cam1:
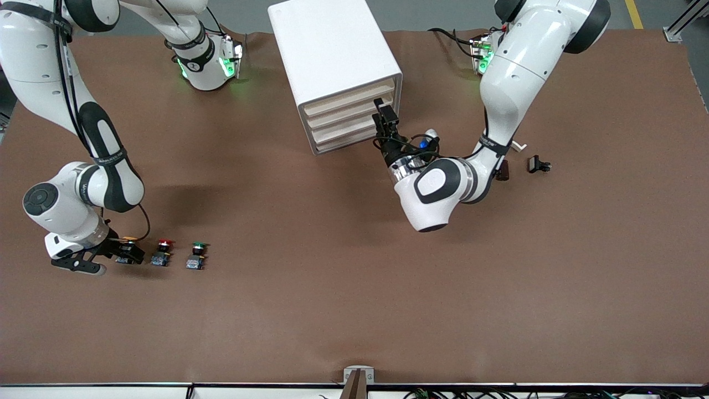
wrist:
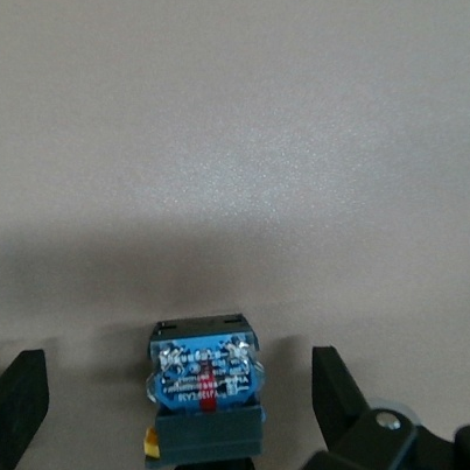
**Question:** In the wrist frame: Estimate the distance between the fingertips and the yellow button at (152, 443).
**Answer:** That's about 3.0 cm.

